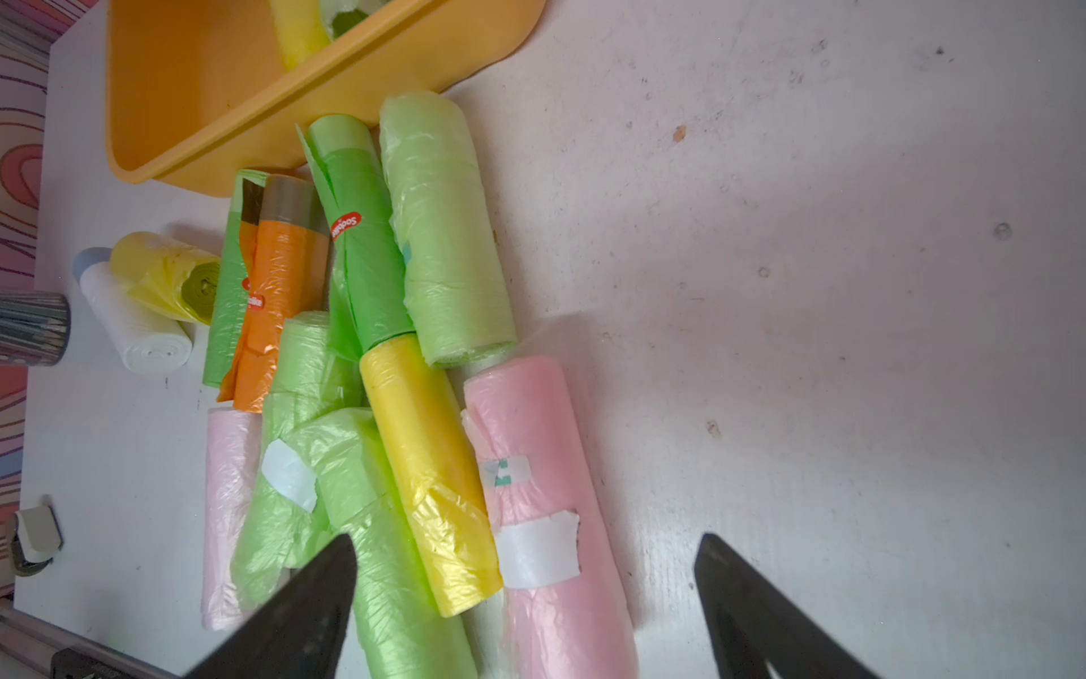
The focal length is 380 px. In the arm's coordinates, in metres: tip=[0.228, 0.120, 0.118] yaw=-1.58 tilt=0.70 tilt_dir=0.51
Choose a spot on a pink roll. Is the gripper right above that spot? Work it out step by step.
Pink roll: at (546, 501)
Going straight down, the gripper lands at: (609, 472)
Gap right in the picture ≈ -0.020 m
Gap up in the picture ≈ -0.006 m
Picture right, in the arm's axes = (cos(yaw), sin(yaw)) = (cos(-1.58), sin(-1.58)) = (-0.009, -1.000)
Picture up, in the arm's axes = (-sin(yaw), cos(yaw)) = (1.000, -0.009)
Move = gap right * picture right + gap up * picture up = -0.020 * (-0.009, -1.000) + (-0.006) * (1.000, -0.009) = (-0.006, 0.020) m
Goal = tip + move = (0.228, 0.120) + (-0.006, 0.020) = (0.222, 0.140) m
Distance to move = sqrt((-0.006)^2 + 0.020^2) = 0.021 m
Lined up (within 0.02 m)? 0.021 >= 0.02, so no
